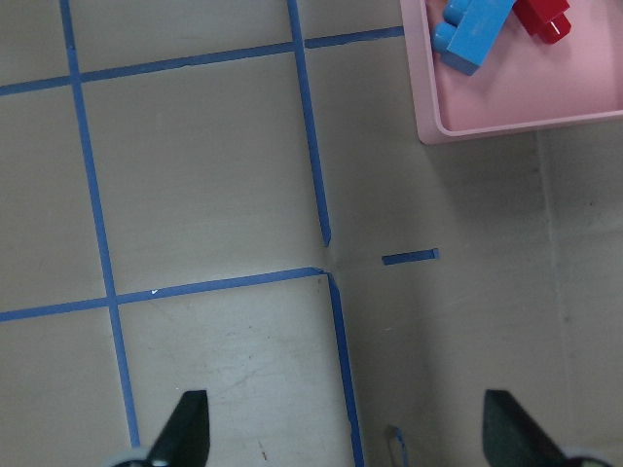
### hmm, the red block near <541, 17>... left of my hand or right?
right

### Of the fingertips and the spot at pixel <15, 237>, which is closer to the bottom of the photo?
the fingertips

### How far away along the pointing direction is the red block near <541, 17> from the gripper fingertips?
31.0 cm

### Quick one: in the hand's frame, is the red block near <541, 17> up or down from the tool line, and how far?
23.8 cm up

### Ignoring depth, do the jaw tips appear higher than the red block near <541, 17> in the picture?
no

